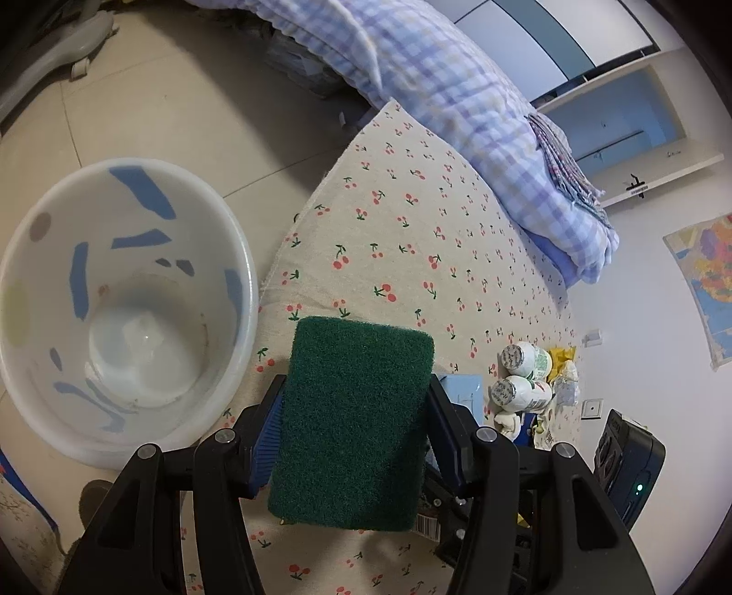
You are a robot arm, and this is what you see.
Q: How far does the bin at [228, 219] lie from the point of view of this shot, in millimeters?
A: That's 153 mm.
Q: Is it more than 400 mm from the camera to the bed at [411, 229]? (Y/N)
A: N
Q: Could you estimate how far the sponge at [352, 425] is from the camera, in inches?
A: The sponge at [352, 425] sits about 3.5 in away.
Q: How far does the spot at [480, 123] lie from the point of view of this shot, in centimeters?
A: I'd estimate 34.5 cm.
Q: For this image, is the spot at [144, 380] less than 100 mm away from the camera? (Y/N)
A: N
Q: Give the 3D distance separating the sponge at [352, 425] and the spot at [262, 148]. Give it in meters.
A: Looks like 0.635 m.
